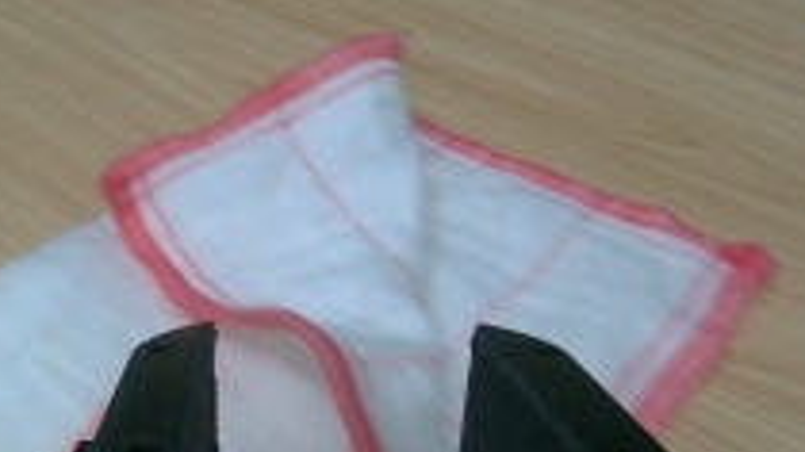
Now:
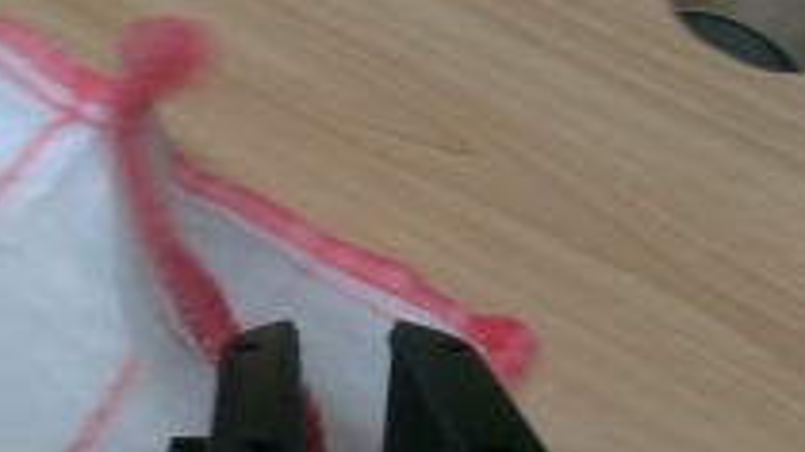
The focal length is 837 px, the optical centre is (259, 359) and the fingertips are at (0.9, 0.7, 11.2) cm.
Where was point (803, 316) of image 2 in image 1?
out of view
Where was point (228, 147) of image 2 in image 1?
[513, 143]
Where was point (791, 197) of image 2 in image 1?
out of view
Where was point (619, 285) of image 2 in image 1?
out of view
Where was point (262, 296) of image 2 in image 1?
[556, 232]
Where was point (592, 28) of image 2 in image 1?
[789, 60]
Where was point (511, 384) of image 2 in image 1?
[757, 293]
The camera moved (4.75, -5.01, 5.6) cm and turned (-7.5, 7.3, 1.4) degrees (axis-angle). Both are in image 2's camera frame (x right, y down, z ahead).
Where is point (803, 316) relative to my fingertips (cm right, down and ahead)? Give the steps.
Match in image 1: out of view, so can't triangulate
Estimated depth ≈ 17.5 cm
Right of the camera = (x − centre x) × depth ÷ focal length = (803 − 259) × 17.5 ÷ 837 = 11.4 cm
Down from the camera = (y − centre y) × depth ÷ focal length = (316 − 359) × 17.5 ÷ 837 = -0.9 cm
From the fingertips = (right, down, depth) − fingertips = (11.4, -0.9, 17.5) − (0.9, 0.7, 11.2) = (10.5, -1.6, 6.3) cm
Between the fingers? no
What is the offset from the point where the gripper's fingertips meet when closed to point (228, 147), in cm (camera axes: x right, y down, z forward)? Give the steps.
Match in image 1: (513, 143)
Lens distortion: small
With the camera's turn undone = (513, 143) rotated by (7.5, -7.3, -1.4) degrees = (402, 25)
Disparity in x = 402 − 228 = 174 px
Pixels from centre = 402 − 259 = 143 px
Depth = (focal length × move right − pixels from centre × move ahead) ÷ disparity = (837 × 4.75 − 143 × 5.6) ÷ 174 = (3975.75 − 800.8) ÷ 174 = 3174.95 ÷ 174 = 18.2 cm
Right of the camera = (x − centre x) × depth ÷ focal length = (228 − 259) × 18.2 ÷ 837 = -0.7 cm
Down from the camera = (y − centre y) × depth ÷ focal length = (147 − 359) × 18.2 ÷ 837 = -4.6 cm
From the fingertips = (right, down, depth) − fingertips = (-0.7, -4.6, 18.2) − (0.9, 0.7, 11.2) = (-1.6, -5.3, 7.0) cm
Between the fingers? no
